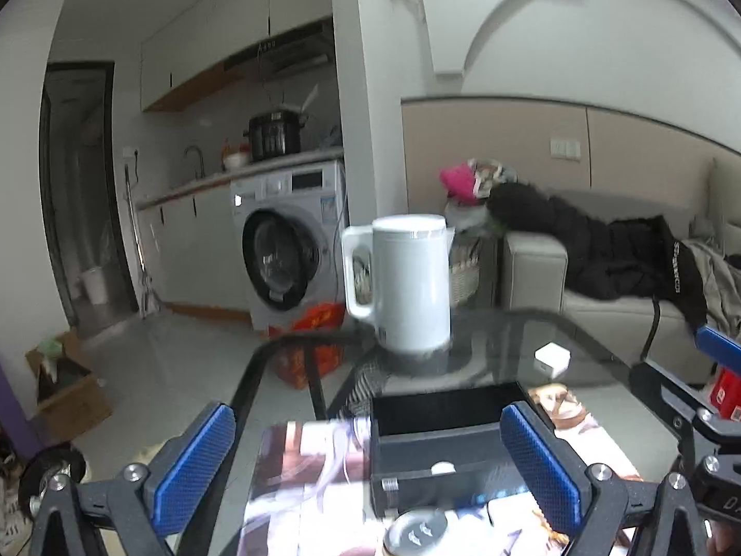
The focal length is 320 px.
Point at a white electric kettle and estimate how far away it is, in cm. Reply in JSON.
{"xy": [409, 248], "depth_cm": 50.0}
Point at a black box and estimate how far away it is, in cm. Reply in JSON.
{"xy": [454, 425], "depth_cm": 35.5}
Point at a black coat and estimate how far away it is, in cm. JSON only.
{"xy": [624, 257], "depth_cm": 91.8}
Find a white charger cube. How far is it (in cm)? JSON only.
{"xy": [552, 358], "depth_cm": 44.8}
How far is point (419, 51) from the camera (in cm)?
131.8
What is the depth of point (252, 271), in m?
1.458
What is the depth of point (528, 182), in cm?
140.4
